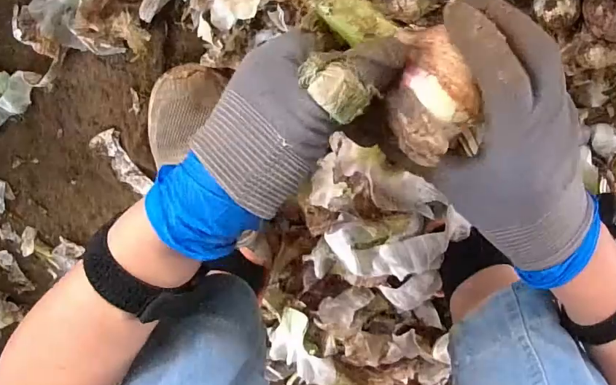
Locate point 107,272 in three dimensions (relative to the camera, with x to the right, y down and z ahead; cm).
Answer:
(-10.0, 4.1, 20.5)

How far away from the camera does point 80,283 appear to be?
20.7 centimetres

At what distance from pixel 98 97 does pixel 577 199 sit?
42.2 centimetres

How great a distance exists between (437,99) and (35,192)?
1.625ft

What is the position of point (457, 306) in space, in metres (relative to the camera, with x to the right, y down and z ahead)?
(0.124, 0.097, 0.352)

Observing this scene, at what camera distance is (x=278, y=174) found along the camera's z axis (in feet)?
0.64

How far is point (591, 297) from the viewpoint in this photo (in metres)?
0.23

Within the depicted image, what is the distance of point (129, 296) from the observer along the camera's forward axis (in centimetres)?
20.7

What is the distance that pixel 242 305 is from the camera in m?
0.29

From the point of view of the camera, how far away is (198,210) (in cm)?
19.8

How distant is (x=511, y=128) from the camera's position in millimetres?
175

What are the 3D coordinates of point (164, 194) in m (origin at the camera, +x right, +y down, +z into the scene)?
(-0.067, 0.002, 0.202)

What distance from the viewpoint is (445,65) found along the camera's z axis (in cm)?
18.4

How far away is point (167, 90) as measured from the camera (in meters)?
0.36
